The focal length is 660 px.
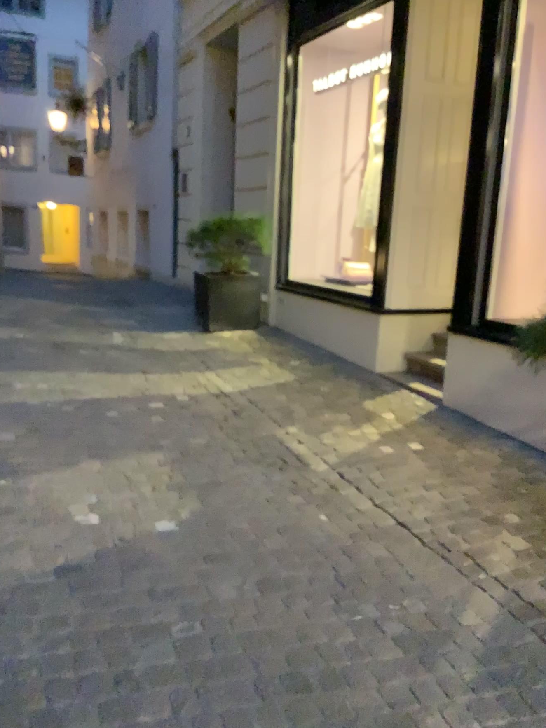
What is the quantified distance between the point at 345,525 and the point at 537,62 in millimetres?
3424

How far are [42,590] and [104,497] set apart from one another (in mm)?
748

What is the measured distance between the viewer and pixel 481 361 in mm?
4446

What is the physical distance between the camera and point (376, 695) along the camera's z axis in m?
1.97

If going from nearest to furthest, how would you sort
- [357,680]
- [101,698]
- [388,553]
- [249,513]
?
[101,698], [357,680], [388,553], [249,513]

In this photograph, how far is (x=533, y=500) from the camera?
134 inches

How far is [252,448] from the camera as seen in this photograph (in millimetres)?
3873

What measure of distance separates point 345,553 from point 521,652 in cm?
76

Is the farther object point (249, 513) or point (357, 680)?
point (249, 513)

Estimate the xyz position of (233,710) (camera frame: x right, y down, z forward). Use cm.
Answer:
(-11, 95, 183)

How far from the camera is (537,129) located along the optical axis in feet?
14.5

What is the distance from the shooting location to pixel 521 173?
4562 mm

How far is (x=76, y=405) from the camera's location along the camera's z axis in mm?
4235

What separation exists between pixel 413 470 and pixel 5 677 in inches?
95.9

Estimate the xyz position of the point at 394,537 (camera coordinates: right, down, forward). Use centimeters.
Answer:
(54, 78, 297)

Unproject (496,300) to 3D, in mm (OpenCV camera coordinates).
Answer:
(1615, -461, 4760)

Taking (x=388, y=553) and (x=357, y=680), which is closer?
(x=357, y=680)

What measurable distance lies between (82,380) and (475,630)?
3.36 meters

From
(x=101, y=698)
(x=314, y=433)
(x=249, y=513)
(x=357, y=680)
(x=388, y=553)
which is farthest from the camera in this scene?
(x=314, y=433)

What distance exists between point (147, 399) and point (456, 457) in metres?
2.07

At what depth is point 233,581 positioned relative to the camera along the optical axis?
2.46m

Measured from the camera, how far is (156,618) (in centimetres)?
217
